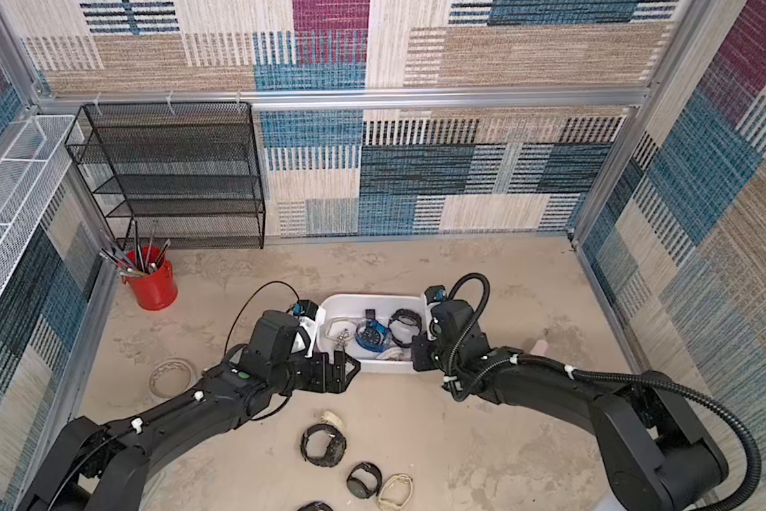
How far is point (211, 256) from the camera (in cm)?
120.3
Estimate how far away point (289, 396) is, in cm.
77.4
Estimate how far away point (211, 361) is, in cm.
101.5
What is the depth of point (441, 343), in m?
0.776
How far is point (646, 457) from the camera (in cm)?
47.2
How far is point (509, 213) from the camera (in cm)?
123.2
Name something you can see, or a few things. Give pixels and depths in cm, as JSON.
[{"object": "large black sport watch", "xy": [335, 451], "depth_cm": 85.6}, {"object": "black slim band watch", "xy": [364, 479], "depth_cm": 86.6}, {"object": "translucent blue watch", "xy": [375, 336], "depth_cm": 103.7}, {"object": "black rugged digital watch", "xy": [403, 315], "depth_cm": 102.4}, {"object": "beige strap steel watch", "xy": [330, 417], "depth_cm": 88.6}, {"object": "clear ring bracelet", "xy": [167, 375], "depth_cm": 99.3}]
